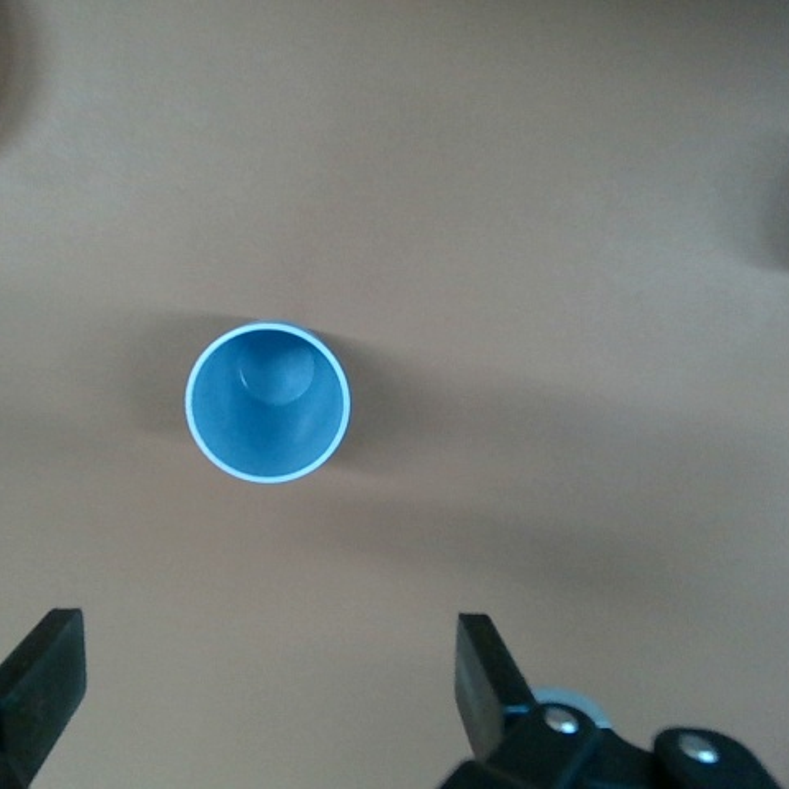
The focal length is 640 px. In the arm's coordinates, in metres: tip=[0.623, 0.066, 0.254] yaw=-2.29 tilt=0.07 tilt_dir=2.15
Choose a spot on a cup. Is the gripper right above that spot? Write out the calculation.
Cup: at (268, 393)
Where the gripper would land: (300, 450)
Gap right in the picture ≈ -0.023 m
Gap up in the picture ≈ 0.016 m
Picture right, in the arm's axes = (cos(yaw), sin(yaw)) = (cos(-2.29), sin(-2.29)) = (-0.659, -0.752)
Picture up, in the arm's axes = (-sin(yaw), cos(yaw)) = (0.752, -0.659)
Move = gap right × picture right + gap up × picture up = -0.023 × (-0.659, -0.752) + 0.016 × (0.752, -0.659) = (0.027, 0.007) m
Goal = tip + move = (0.623, 0.066) + (0.027, 0.007) = (0.650, 0.073) m
Distance to move = √(0.027² + 0.007²) = 0.028 m
Lined up (within 0.02 m)? 0.028 ≥ 0.02, so no
